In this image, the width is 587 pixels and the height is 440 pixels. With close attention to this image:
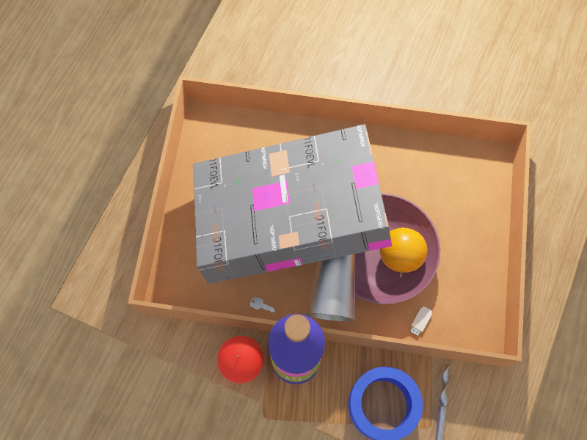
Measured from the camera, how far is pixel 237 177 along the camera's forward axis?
108.4cm

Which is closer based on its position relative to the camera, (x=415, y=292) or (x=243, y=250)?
(x=243, y=250)

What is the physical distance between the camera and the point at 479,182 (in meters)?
1.196

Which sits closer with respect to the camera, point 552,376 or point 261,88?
point 261,88

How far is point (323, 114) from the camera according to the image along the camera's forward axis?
4.014 feet

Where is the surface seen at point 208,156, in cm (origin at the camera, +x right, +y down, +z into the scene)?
(-15.0, -11.2, 121.1)

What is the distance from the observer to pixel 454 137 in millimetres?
1224

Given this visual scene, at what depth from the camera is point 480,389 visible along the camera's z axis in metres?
1.086

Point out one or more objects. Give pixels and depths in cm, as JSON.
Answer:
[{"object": "cup", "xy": [333, 290], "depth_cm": 102.1}]

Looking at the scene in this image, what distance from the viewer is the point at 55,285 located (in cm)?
189.5

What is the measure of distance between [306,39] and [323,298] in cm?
53.1

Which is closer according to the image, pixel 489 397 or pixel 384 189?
pixel 489 397

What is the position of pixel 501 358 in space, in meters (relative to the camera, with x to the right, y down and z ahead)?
(0.312, 0.209, 1.034)

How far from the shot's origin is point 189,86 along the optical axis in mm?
1199

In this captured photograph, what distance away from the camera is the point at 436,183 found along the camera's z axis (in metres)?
1.196

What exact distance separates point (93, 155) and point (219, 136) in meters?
0.920

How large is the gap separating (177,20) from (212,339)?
4.473 ft

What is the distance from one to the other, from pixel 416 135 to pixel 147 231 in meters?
0.499
